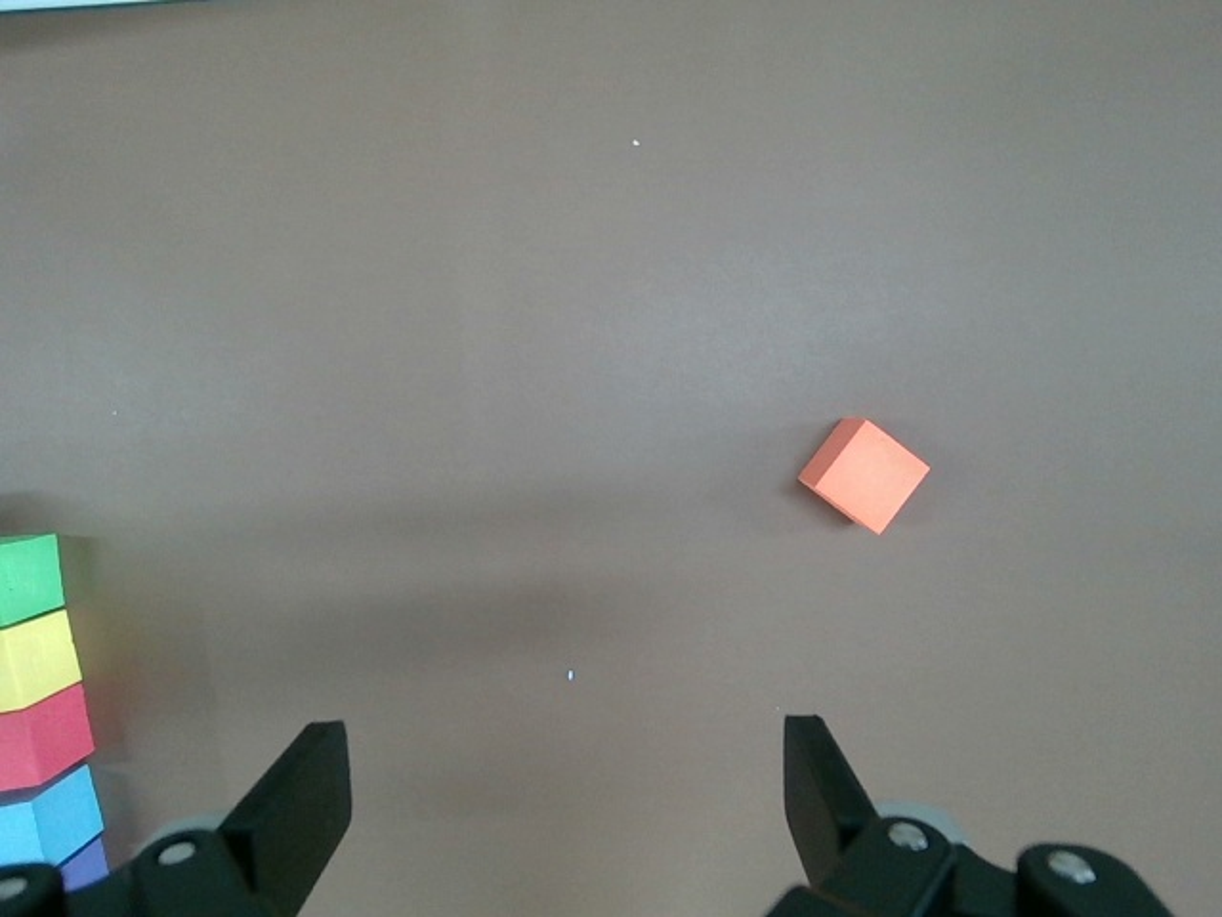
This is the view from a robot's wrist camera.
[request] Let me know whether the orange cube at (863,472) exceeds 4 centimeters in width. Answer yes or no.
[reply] Yes.
